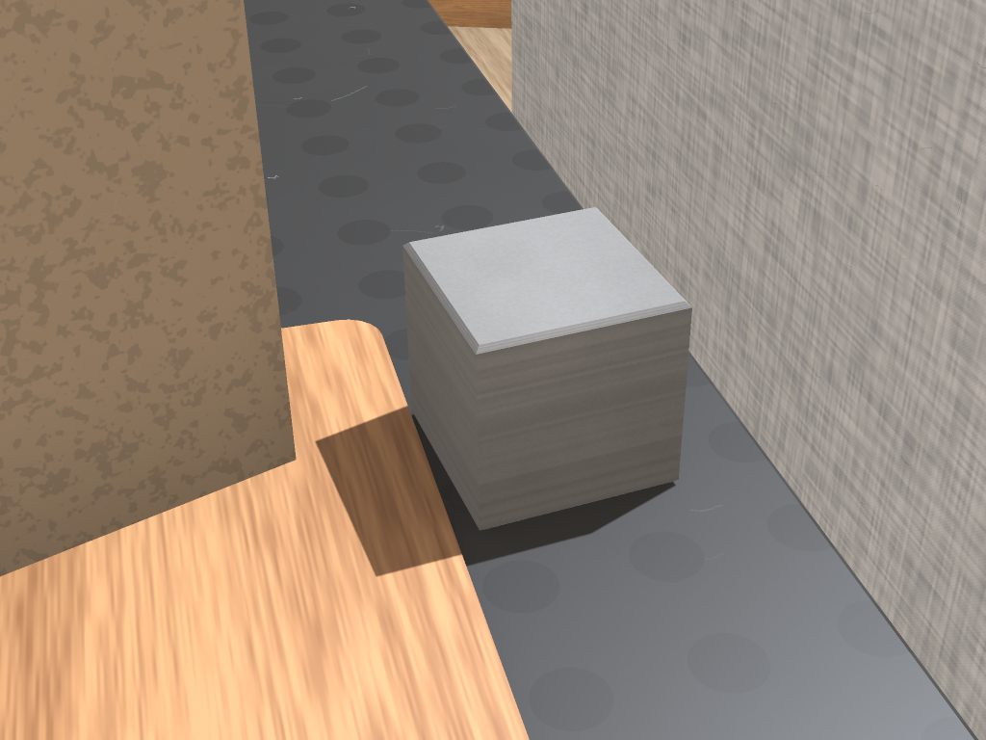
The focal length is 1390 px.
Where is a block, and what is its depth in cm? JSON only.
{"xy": [545, 363], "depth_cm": 26.2}
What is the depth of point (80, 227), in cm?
24.2
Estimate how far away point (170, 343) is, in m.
0.264
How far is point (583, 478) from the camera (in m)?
0.281
